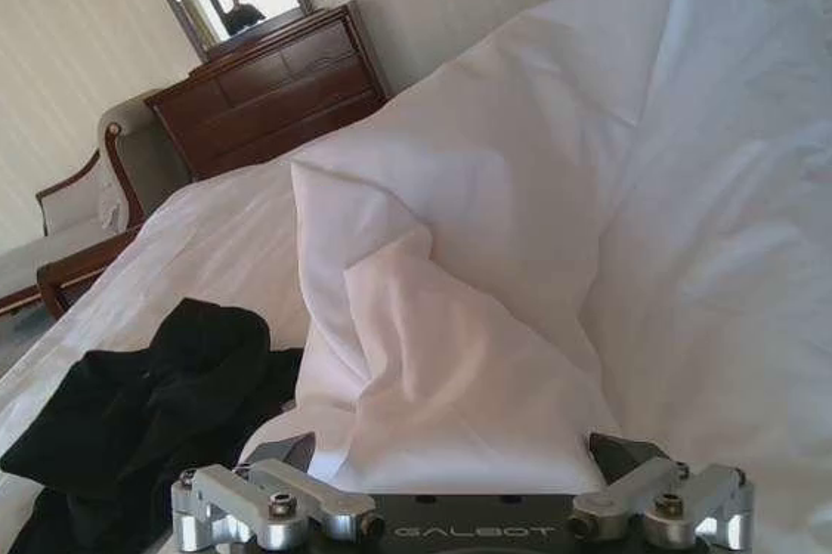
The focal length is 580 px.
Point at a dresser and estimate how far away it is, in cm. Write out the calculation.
Pixel: (300, 81)
Edges: (172, 139), (369, 51)
Size in the image = √((369 − 172)² + (139 − 51)²) = 216 px
Real size ≈ 111.7 cm
Depth = focal length × real size ÷ size in the image = 580 × 111.7 ÷ 216 = 299.9 cm
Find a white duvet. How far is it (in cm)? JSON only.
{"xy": [599, 229], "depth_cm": 39.0}
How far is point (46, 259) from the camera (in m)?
3.09
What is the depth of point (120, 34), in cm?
316.8
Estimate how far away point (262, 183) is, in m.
1.31
